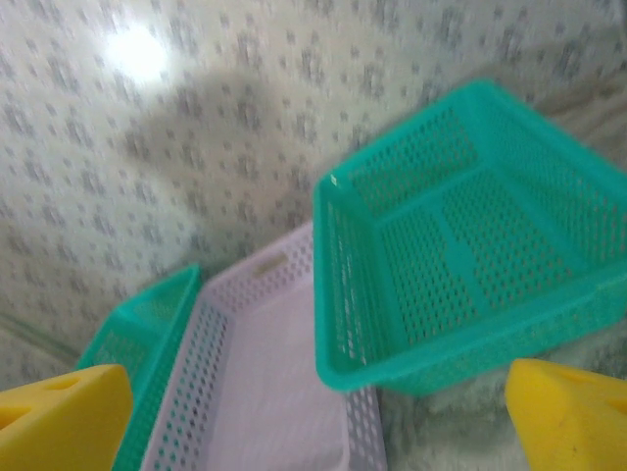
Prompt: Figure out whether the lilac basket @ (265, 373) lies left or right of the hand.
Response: Left.

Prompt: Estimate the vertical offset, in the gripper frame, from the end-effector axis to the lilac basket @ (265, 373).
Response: Down 12.1 inches.

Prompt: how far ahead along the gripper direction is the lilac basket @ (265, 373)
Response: 12.2 inches.

